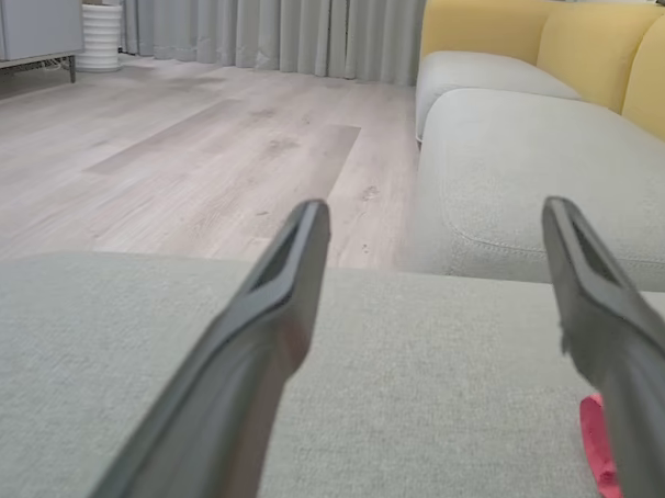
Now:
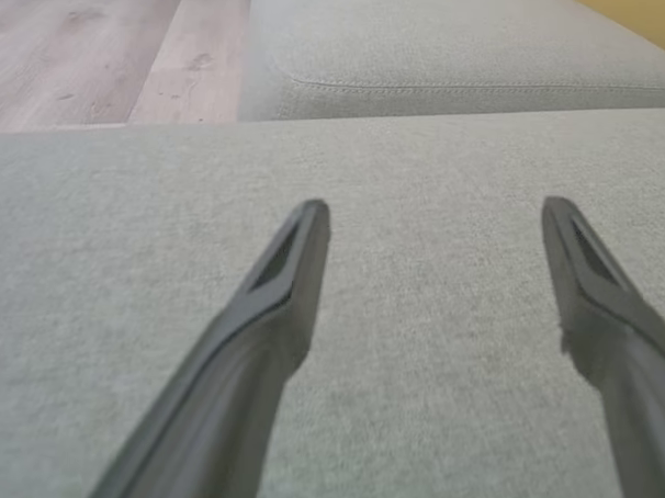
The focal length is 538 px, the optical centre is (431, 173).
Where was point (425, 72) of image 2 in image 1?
hidden
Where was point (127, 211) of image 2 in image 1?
[371, 344]
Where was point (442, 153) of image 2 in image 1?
hidden
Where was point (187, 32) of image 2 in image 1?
[359, 165]
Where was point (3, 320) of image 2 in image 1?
[309, 409]
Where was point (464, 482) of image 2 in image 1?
out of view
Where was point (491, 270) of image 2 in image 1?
hidden
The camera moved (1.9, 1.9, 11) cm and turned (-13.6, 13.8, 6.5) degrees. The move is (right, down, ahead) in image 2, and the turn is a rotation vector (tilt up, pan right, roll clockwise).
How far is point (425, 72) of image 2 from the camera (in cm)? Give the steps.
In image 1: hidden, so can't triangulate
Estimated depth: about 54.3 cm
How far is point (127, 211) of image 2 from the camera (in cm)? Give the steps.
In image 1: (371, 344)
Lens distortion: small
With the camera's turn undone = (371, 344) rotated by (13.6, -13.8, -6.5) degrees = (253, 229)
Disparity in x = 253 - 127 = 126 px
Pixels from centre = 253 - 431 = -178 px
Depth = (focal length * move right - pixels from centre * move ahead) / disparity = (538 * 1.9 - (-178) * 11) / 126 = (1022.2 - (-1958)) / 126 = 2980.2 / 126 = 23.7 cm
